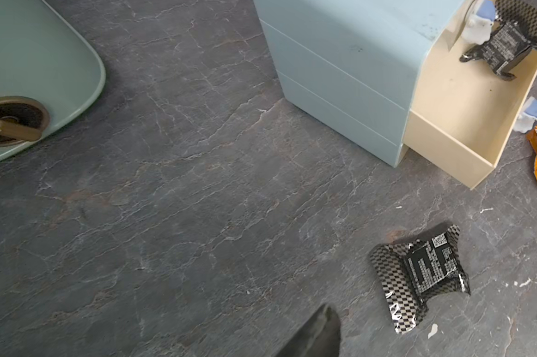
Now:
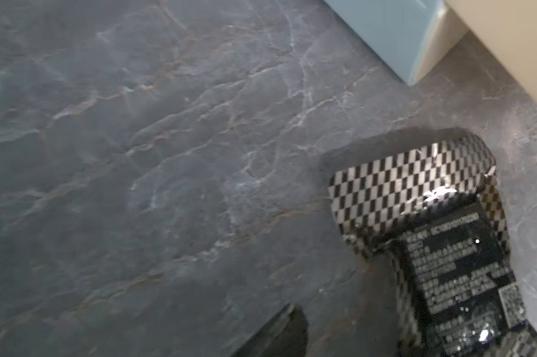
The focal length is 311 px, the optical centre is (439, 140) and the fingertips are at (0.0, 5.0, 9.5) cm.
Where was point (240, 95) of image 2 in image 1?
[329, 187]
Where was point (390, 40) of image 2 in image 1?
[383, 152]
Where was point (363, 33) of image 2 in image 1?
[371, 151]
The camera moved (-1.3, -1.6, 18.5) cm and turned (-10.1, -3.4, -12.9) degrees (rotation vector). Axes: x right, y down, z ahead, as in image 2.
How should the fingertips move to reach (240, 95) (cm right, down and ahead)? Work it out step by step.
In image 1: (329, 187)
Lens distortion: small
Corrected for the turn = (329, 187) rotated by (10.1, 3.4, 12.9) degrees = (348, 109)
Shift in x = 348 - 240 = 108 px
Pixels from centre = 348 - 439 = -91 px
Depth = (focal length × move right - pixels from centre × move ahead) / shift = (311 × (-1.3) - (-91) × 18.5) / 108 = (-404.3 - (-1683.5)) / 108 = 1279.2 / 108 = 11.8 cm
Right of the camera = (x - centre x) × depth / focal length = (240 - 439) × 11.8 / 311 = -7.6 cm
Down from the camera = (y - centre y) × depth / focal length = (95 - 140) × 11.8 / 311 = -1.7 cm
From the fingertips = (right, down, depth) - fingertips = (-7.6, -1.7, 11.8) - (0.0, 5.0, 9.5) = (-7.6, -6.7, 2.3) cm
Between the fingers? no
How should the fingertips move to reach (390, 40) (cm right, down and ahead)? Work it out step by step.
In image 1: (383, 152)
Lens distortion: small, but non-square pixels can throw off triangulation
Depth ≈ 11.1 cm
Right of the camera ≈ -1.7 cm
Down from the camera ≈ -3.3 cm
From the fingertips = (right, down, depth) - fingertips = (-1.7, -3.3, 11.1) - (0.0, 5.0, 9.5) = (-1.7, -8.3, 1.6) cm
Between the fingers? no
